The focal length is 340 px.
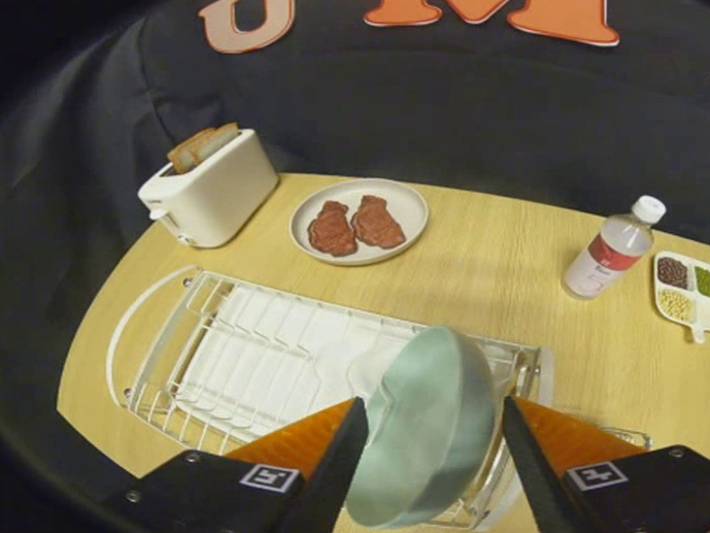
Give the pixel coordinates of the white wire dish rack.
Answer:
[241,359]

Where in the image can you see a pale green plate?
[427,441]

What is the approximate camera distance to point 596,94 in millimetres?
310

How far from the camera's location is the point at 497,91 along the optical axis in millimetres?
385

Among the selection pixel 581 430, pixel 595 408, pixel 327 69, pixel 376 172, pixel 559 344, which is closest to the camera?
pixel 581 430

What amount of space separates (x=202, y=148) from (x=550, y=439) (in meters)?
0.53

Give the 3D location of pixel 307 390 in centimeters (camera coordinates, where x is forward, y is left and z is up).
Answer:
(34.6, 5.7, -15.3)

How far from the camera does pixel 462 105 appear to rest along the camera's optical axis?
16.89 inches

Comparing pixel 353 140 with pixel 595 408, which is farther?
pixel 353 140

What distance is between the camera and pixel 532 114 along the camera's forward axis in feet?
1.28

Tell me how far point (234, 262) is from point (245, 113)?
35.5cm

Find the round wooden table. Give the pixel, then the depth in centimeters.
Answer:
(509, 256), 41.2 centimeters

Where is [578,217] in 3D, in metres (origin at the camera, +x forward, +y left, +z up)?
(0.433, -0.338, 0.096)

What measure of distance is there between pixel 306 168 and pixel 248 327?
38.7 cm

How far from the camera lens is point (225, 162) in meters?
0.45

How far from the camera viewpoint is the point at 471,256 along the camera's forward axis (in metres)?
0.42

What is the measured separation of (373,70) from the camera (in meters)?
0.44

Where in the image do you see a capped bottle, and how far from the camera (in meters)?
[612,251], 0.264 meters

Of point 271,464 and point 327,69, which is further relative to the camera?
point 327,69

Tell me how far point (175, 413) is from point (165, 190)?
1.110 ft

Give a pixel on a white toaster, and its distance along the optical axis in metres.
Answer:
(210, 189), 0.446 metres

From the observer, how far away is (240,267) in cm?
48.5
